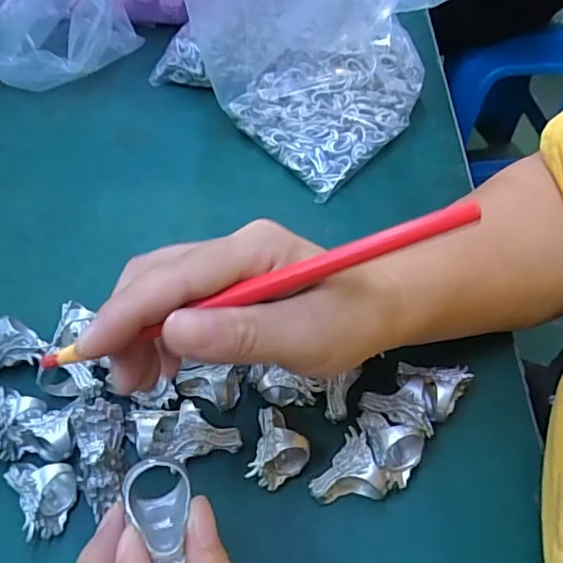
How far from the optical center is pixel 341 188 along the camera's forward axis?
393 millimetres

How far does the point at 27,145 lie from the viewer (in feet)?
1.393

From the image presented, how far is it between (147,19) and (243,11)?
4.95 inches

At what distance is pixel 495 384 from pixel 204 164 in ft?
0.853

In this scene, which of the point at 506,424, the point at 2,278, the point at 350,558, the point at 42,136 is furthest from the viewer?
the point at 42,136

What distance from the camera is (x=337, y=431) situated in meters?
0.289

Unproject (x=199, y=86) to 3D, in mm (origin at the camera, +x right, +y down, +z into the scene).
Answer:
(-72, -171, 466)

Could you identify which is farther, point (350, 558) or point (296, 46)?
point (296, 46)

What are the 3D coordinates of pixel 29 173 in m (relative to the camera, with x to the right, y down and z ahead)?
(-0.194, -0.083, 0.408)

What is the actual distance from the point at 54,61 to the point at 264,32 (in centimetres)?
17.7

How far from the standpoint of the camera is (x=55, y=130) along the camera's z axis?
0.440 metres

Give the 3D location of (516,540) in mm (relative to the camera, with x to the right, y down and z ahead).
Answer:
(116, 128, 263)

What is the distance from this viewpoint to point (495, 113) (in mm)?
1294

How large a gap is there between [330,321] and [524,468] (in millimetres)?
164

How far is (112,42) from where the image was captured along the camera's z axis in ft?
1.616

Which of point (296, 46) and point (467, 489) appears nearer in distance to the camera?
point (467, 489)

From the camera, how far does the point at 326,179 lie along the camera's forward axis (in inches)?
15.51

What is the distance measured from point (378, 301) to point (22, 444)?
0.199m

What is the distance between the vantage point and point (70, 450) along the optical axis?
269 mm

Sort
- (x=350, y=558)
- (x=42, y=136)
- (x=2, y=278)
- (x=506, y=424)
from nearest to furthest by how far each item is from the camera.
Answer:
(x=350, y=558), (x=506, y=424), (x=2, y=278), (x=42, y=136)

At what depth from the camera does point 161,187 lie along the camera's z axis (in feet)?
1.306

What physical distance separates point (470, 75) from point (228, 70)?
0.652 meters

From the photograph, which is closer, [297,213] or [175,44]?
[297,213]
